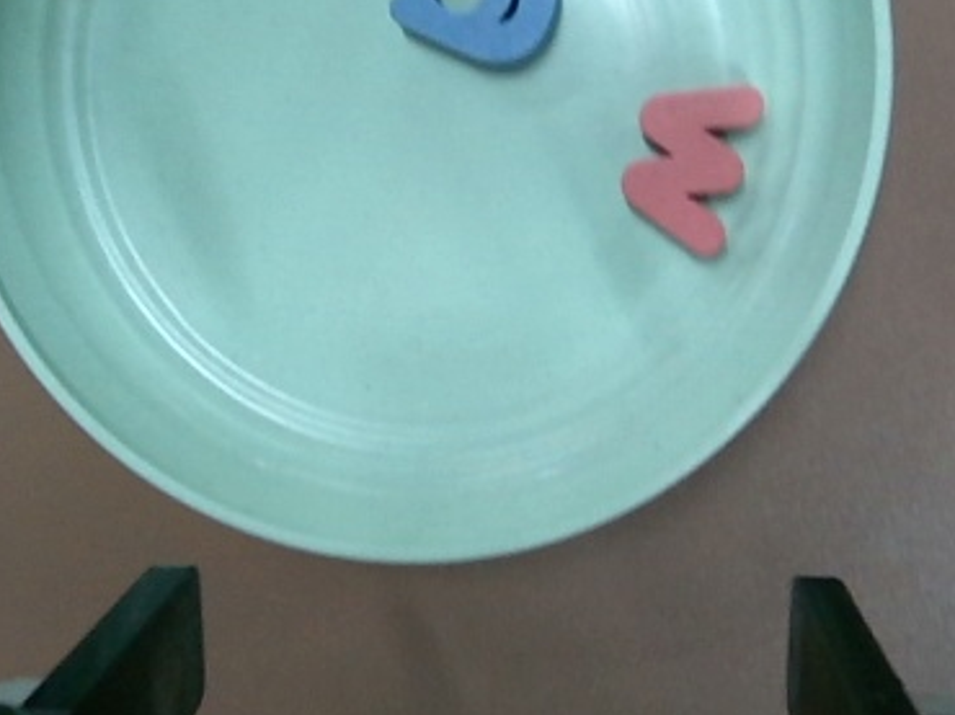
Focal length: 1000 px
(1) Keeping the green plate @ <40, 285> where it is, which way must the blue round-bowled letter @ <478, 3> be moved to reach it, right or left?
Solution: Left
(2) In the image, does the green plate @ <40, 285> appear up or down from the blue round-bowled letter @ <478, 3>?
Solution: Down
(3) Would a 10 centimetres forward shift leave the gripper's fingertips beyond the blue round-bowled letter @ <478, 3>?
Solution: Yes
